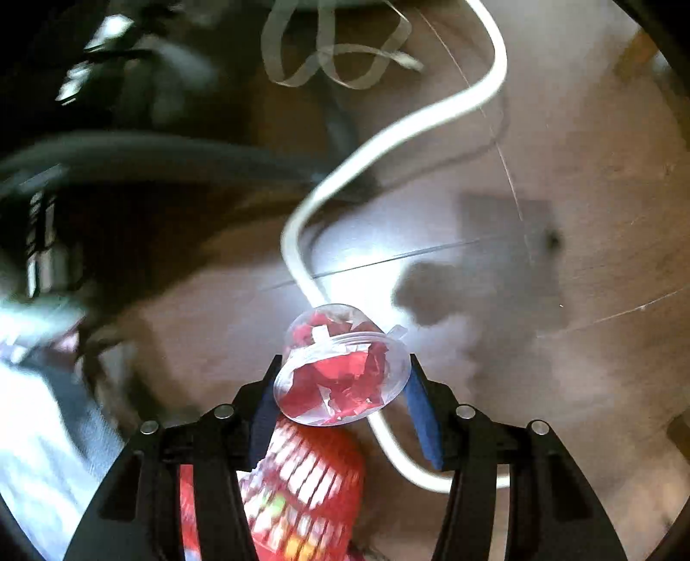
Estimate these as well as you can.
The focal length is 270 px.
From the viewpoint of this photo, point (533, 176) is 18.5 cm away.
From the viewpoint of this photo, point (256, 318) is 29.3 cm away.
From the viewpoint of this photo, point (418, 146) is 21.6 cm away.
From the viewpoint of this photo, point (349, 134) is 23.1 cm away.
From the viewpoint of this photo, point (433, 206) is 21.9 cm away.
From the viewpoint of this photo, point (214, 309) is 30.9 cm away.
